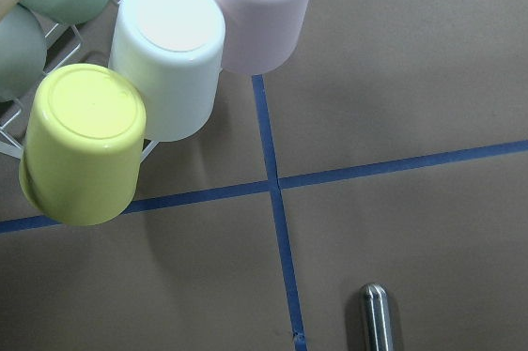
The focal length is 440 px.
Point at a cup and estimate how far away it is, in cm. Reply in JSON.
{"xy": [84, 143], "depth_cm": 22.2}
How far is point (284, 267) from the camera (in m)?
0.38
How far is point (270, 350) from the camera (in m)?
0.38
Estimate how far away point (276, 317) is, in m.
0.38
